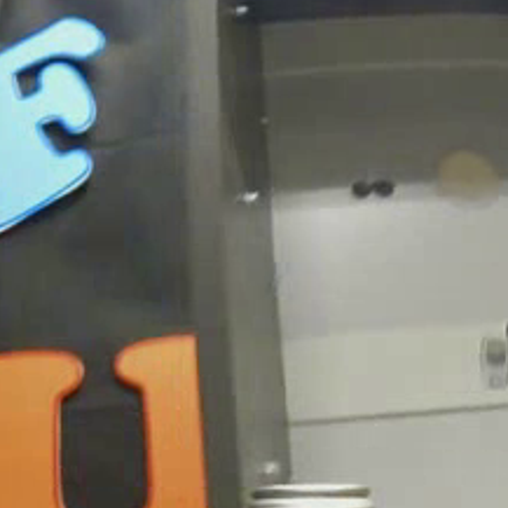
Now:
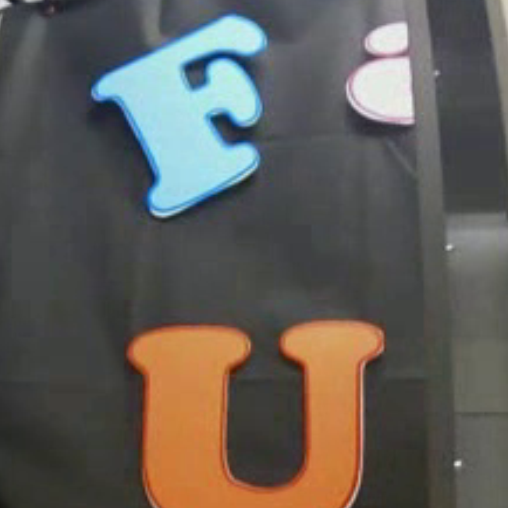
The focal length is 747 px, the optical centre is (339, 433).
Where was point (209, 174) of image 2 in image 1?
[38, 187]
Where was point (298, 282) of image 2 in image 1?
[133, 297]
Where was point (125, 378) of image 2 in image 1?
out of view
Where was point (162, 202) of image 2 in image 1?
out of view
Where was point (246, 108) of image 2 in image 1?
[80, 114]
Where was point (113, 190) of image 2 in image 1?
out of view
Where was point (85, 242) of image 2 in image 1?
out of view
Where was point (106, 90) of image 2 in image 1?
out of view
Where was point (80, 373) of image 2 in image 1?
out of view
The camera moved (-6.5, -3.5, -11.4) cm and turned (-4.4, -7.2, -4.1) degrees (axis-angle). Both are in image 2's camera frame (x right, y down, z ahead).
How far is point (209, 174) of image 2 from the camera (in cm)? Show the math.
In image 1: (38, 187)
Lens distortion: too large to triangulate
Depth ≈ 95.5 cm
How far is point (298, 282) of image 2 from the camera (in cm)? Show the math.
In image 1: (133, 297)
Lens distortion: too large to triangulate
Depth ≈ 91.7 cm
